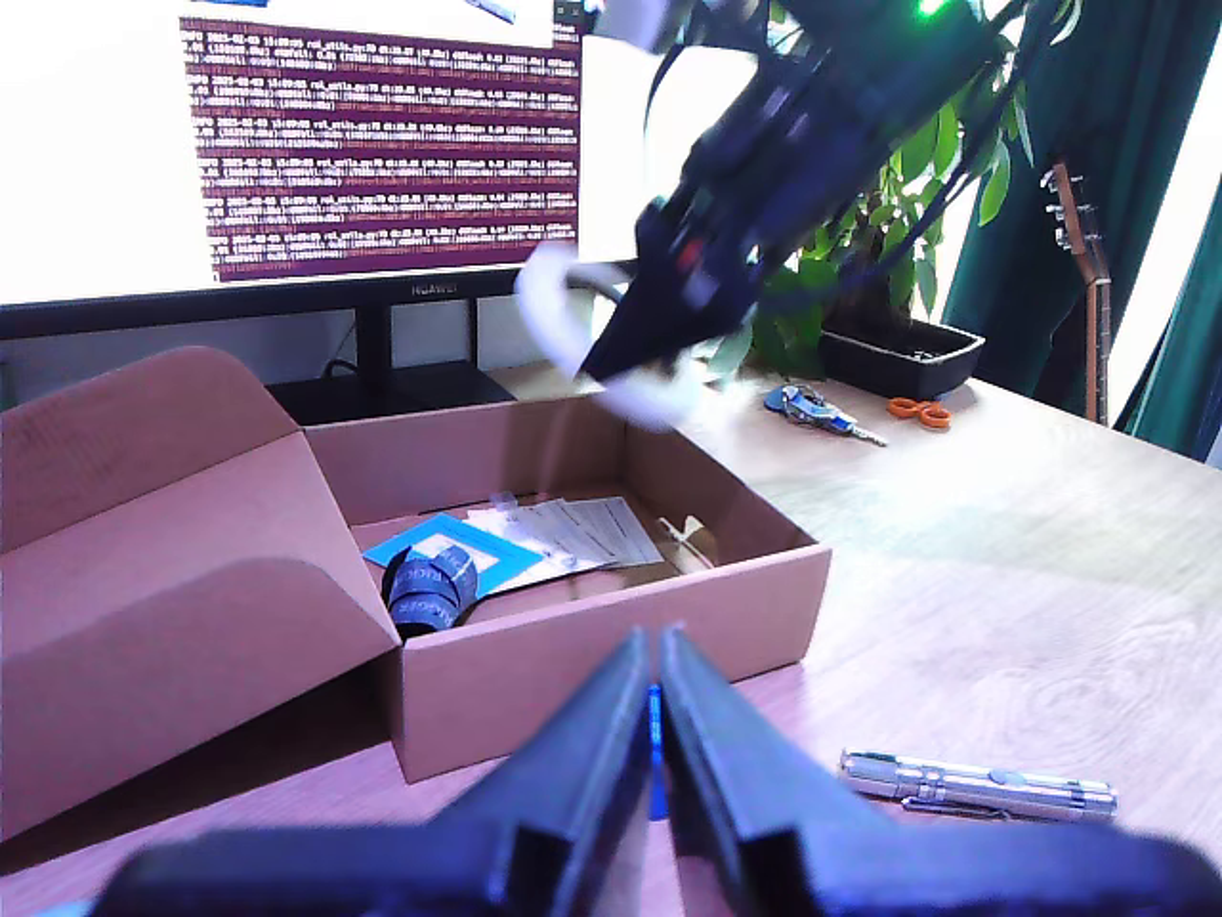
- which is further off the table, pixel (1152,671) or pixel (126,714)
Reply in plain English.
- The one that's higher is pixel (126,714).
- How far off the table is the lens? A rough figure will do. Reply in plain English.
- The lens's height over the table is 27 cm.
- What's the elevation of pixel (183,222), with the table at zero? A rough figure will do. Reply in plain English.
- Pixel (183,222) is 16 cm above the table.
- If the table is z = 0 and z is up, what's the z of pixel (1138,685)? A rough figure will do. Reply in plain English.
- Pixel (1138,685) is 0 cm above the table.
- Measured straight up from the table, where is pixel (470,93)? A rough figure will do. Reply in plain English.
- Relative to the table, the height of pixel (470,93) is 23 cm.
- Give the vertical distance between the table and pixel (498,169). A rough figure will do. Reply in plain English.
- Pixel (498,169) is 19 cm above the table.
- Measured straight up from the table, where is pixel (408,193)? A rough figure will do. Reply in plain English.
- Measured up from the table, pixel (408,193) is at 17 cm.
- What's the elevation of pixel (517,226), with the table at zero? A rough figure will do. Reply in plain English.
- Relative to the table, the height of pixel (517,226) is 15 cm.
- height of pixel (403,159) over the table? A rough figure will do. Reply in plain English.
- Measured up from the table, pixel (403,159) is at 19 cm.
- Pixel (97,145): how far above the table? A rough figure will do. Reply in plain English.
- Pixel (97,145) is 20 cm above the table.
